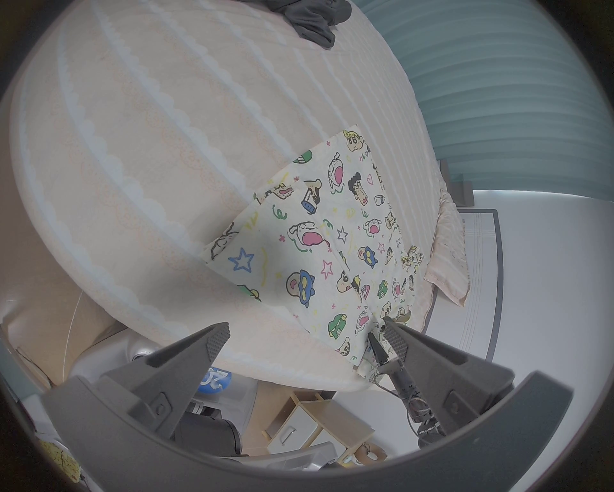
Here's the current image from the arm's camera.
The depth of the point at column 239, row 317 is 16.5cm.
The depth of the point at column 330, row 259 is 23.0cm.
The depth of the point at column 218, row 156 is 14.2cm.
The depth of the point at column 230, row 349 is 16.1cm.
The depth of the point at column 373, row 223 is 32.2cm.
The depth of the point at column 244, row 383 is 34.8cm.
